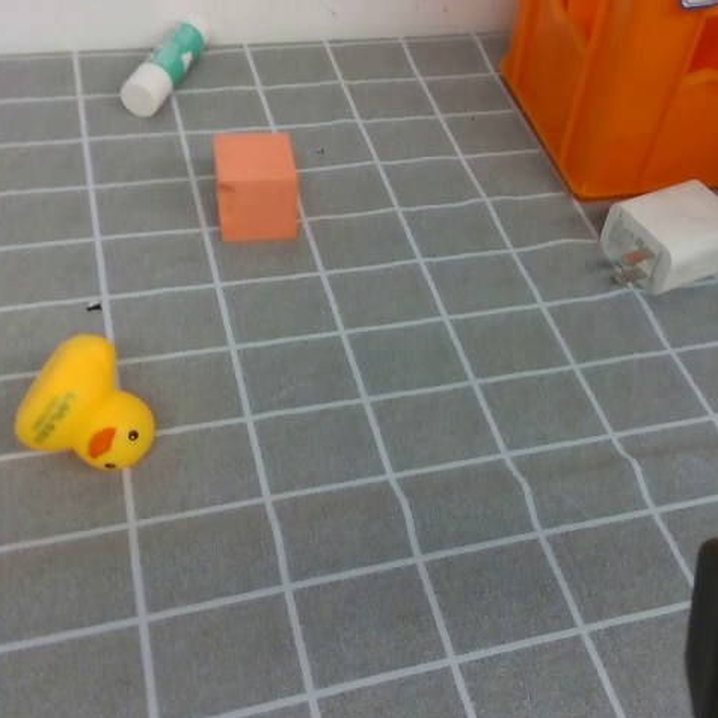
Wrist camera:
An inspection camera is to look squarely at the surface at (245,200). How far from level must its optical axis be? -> 2 degrees
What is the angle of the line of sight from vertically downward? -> 43 degrees
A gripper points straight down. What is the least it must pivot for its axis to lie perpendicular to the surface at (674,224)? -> 1 degree
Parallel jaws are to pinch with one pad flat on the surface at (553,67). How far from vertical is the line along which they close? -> 88 degrees
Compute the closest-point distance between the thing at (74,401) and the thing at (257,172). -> 10.9 cm
